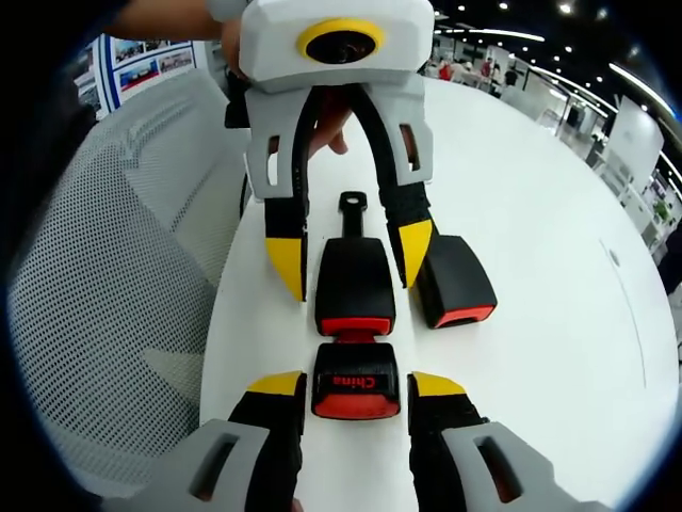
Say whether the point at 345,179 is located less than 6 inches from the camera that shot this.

No

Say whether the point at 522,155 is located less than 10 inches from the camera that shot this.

No

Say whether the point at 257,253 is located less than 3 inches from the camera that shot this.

No

